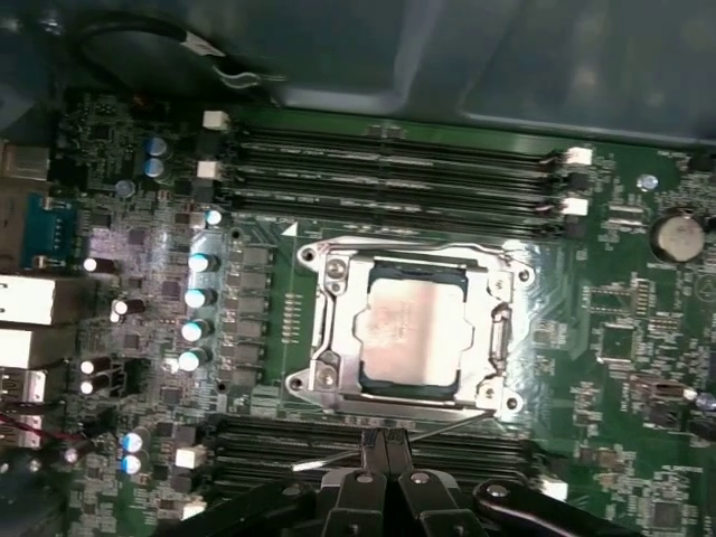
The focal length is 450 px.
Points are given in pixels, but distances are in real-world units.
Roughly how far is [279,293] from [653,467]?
7.25 inches

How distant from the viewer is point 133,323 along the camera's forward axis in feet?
0.629

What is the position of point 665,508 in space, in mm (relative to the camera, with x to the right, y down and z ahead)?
(138, 105, 196)

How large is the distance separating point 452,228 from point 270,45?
0.333 ft

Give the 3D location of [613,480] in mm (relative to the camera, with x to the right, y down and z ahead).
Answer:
(115, 92, 196)

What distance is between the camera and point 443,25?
0.415 ft

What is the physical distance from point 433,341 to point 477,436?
48 mm

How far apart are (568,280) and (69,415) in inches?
8.93

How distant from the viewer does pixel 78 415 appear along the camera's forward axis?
0.190 metres

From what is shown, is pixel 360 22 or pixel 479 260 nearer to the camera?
pixel 360 22

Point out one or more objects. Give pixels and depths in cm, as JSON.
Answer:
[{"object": "metal socket bracket", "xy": [324, 335], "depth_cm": 18.9}, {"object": "cpu", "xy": [412, 332], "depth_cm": 18.6}]

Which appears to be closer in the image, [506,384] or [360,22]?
[360,22]

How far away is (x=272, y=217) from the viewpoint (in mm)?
193

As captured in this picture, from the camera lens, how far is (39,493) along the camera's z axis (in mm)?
186

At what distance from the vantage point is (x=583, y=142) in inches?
7.72

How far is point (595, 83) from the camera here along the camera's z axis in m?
0.150

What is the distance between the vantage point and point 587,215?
19.7 centimetres
